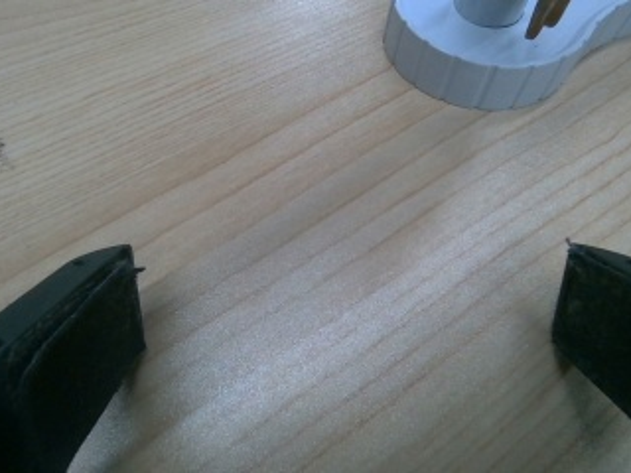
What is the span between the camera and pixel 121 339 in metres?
0.075

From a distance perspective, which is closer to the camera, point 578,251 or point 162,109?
point 578,251

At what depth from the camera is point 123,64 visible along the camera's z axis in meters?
0.131

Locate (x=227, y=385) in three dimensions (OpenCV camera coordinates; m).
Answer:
(-0.019, 0.031, 0.089)

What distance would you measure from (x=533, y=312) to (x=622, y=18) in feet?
0.325

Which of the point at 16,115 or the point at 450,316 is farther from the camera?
the point at 16,115

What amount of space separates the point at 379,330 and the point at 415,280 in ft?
0.049

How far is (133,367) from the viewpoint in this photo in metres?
0.090

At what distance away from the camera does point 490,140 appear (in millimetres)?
120

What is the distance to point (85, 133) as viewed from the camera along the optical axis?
119mm

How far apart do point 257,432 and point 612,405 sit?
0.239 feet

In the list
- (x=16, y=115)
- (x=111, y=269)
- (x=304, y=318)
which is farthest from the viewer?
(x=16, y=115)

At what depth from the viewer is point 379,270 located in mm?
102

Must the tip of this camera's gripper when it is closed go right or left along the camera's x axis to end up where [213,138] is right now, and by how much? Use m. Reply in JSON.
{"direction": "left", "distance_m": 0.034}

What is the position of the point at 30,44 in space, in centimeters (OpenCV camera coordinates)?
(-9.3, -6.3, 13.5)

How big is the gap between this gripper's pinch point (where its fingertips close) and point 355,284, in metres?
0.014

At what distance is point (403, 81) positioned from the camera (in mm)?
130

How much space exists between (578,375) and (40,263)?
4.92 inches

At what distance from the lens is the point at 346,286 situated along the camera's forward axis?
10.0 cm

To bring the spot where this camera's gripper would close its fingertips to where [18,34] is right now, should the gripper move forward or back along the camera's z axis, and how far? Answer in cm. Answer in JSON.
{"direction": "forward", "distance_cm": 2.3}

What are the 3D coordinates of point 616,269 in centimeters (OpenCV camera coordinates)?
(5.0, 0.5, 7.2)

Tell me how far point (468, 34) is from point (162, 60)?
0.091 m

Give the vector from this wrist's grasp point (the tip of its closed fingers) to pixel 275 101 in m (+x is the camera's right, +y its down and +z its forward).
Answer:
(-0.017, -0.047, 0.012)

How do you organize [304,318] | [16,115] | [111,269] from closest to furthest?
[111,269]
[304,318]
[16,115]

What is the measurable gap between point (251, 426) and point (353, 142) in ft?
0.250

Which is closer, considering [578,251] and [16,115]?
[578,251]

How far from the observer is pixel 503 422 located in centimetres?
8.8
